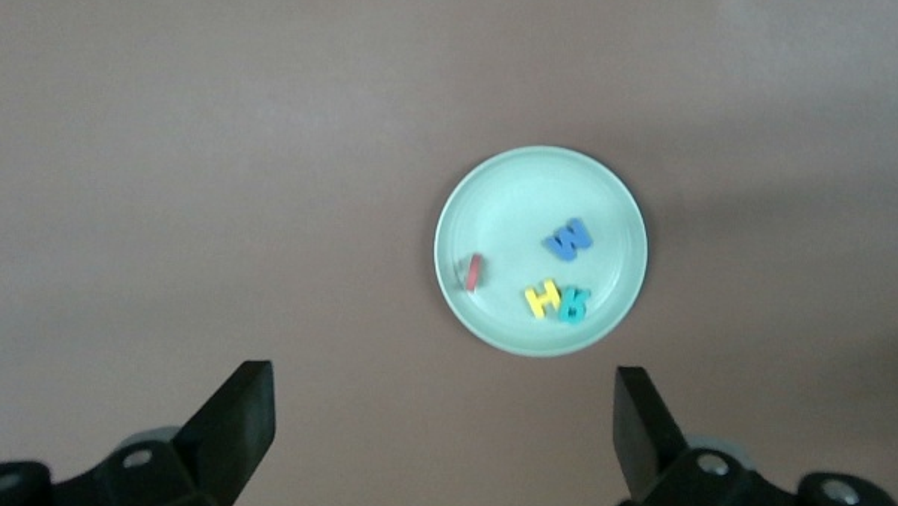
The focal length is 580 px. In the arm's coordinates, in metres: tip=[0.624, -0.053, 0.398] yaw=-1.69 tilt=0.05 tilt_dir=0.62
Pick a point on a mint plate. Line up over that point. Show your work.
Mint plate: pixel (500, 200)
Spot straight below the gripper: (484, 218)
Offset right in the image ≈ 0.015 m
Offset up in the image ≈ 0.017 m
Image right, in the arm's axes = (cos(yaw), sin(yaw)) = (cos(-1.69), sin(-1.69)) = (-0.119, -0.993)
Image up, in the arm's axes = (-sin(yaw), cos(yaw)) = (0.993, -0.119)
Move = offset right × image right + offset up × image up = 0.015 × (-0.119, -0.993) + 0.017 × (0.993, -0.119) = (0.015, -0.017) m
New position = tip + move = (0.624, -0.053) + (0.015, -0.017) = (0.639, -0.070) m
Length of the move = √(0.015² + (-0.017)²) = 0.023 m
Lined up to begin with (within 0.02 m)? 0.023 ≥ 0.02, so no
